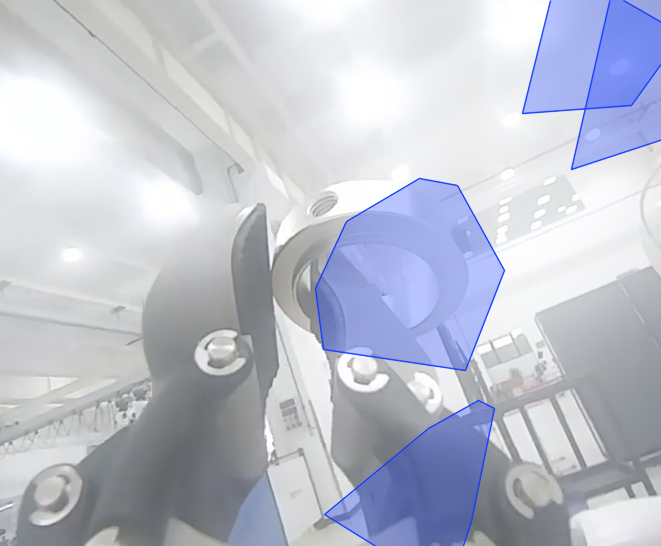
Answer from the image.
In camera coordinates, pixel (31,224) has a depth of 4.8 m.
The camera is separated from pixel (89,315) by 5.2 m.
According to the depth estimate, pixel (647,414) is 4.3 m from the camera.
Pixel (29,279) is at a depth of 5.0 m.
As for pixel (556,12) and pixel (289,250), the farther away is pixel (556,12).
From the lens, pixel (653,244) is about 0.4 m away.
